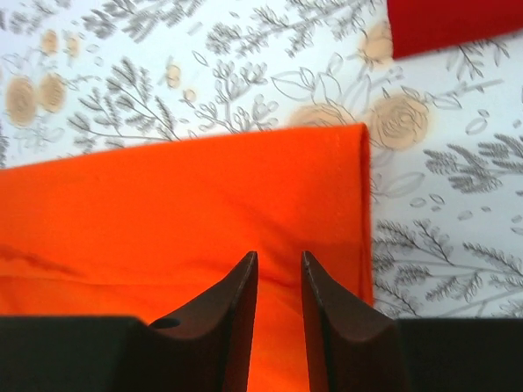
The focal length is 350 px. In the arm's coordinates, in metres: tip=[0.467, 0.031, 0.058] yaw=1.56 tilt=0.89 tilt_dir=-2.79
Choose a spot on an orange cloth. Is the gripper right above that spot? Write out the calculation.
Orange cloth: at (129, 230)
Spot straight below the gripper: (309, 246)
Error right in the picture ~ -0.131 m
Error up in the picture ~ 0.003 m
Picture right, in the arm's axes = (cos(yaw), sin(yaw)) = (cos(1.56), sin(1.56)) = (0.011, 1.000)
Picture up, in the arm's axes = (-sin(yaw), cos(yaw)) = (-1.000, 0.011)
Move = error right * picture right + error up * picture up = -0.131 * (0.011, 1.000) + 0.003 * (-1.000, 0.011) = (-0.004, -0.131) m
Goal = tip + move = (0.467, 0.031) + (-0.004, -0.131) = (0.463, -0.100) m
Length of the move = sqrt((-0.004)**2 + (-0.131)**2) = 0.131 m
Lined up (within 0.02 m)? 0.131 >= 0.02, so no
